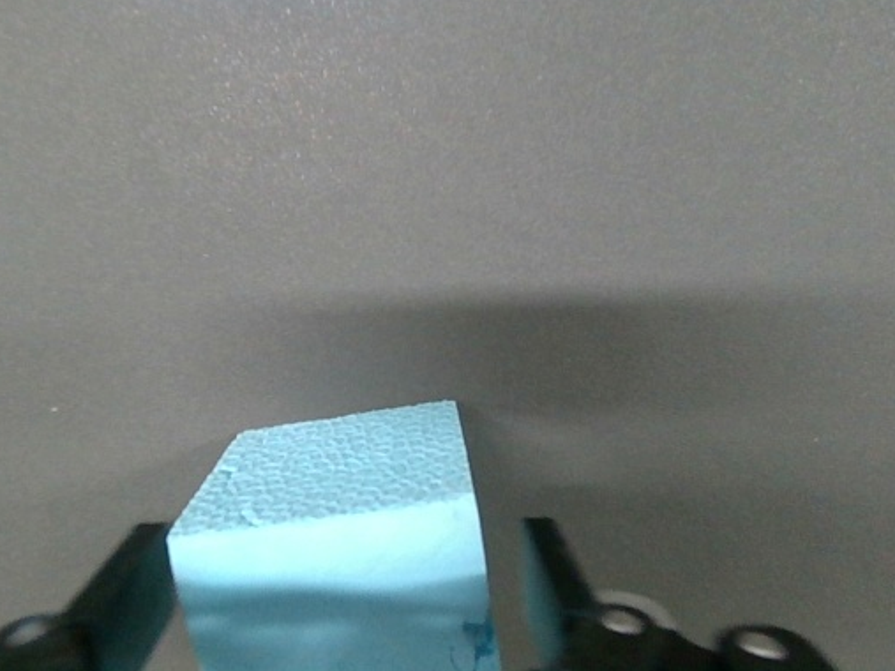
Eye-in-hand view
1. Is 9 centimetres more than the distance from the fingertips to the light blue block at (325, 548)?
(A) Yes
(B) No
(A)
